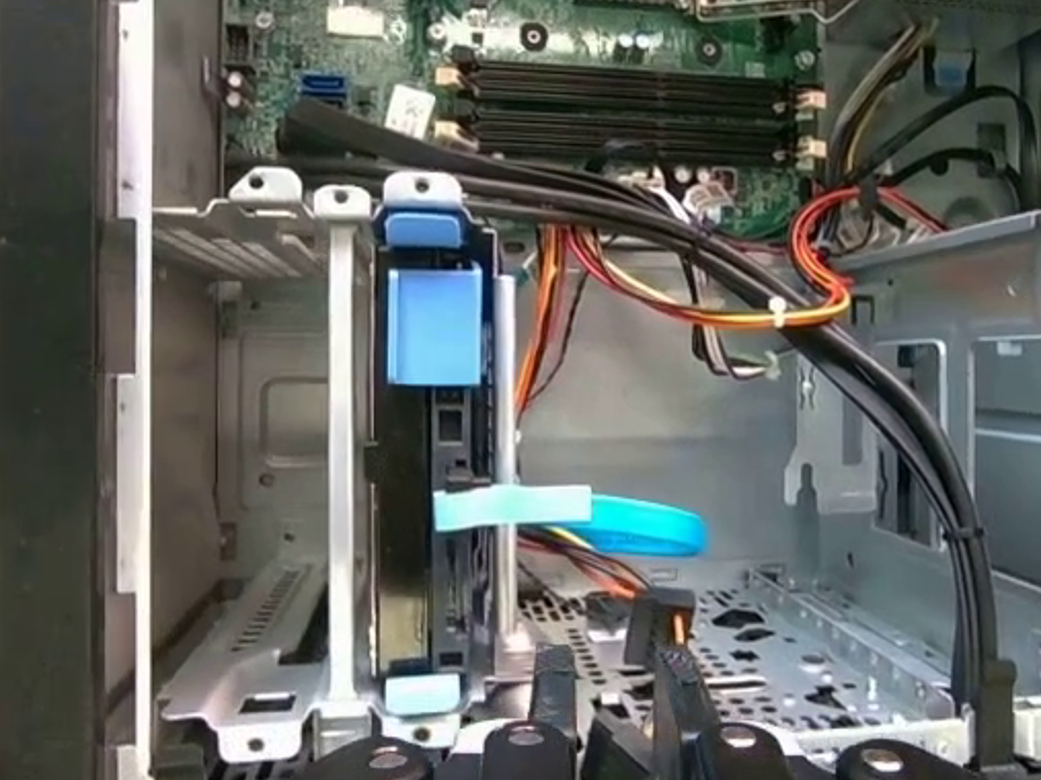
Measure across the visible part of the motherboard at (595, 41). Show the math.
Actual span: about 24.2 cm
Opposite edges: (227, 34), (818, 46)
Span in the image = sqrt((818 - 227)^2 + (46 - 34)^2) = 591 px
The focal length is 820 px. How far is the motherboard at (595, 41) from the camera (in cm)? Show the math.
Distance = focal length * actual span / span in the image = 820 * 24.2 / 591 = 33.6 cm
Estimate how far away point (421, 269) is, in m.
0.19
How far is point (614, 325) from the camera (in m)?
0.36
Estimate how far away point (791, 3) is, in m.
0.33
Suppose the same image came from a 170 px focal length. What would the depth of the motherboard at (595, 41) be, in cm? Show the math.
Distance = focal length * actual span / span in the image = 170 * 24.2 / 591 = 7.0 cm
